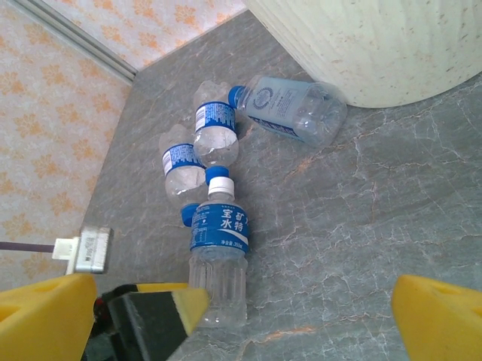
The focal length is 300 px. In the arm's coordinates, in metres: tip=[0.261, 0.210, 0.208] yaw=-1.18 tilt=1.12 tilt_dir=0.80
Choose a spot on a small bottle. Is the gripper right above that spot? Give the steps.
Small bottle: pixel (216, 147)
Where the gripper would land: (404, 320)
Error right in the picture ≈ -0.166 m
Error up in the picture ≈ 0.210 m
Picture right, in the arm's axes = (cos(yaw), sin(yaw)) = (cos(-1.18), sin(-1.18)) = (0.381, -0.925)
Picture up, in the arm's axes = (-sin(yaw), cos(yaw)) = (0.925, 0.381)
Move = error right × picture right + error up × picture up = -0.166 × (0.381, -0.925) + 0.210 × (0.925, 0.381) = (0.131, 0.234) m
Goal = tip + move = (0.261, 0.210) + (0.131, 0.234) = (0.392, 0.444) m
Length of the move = √(0.131² + 0.234²) = 0.268 m
Lined up (within 0.02 m)? 0.268 ≥ 0.02, so no
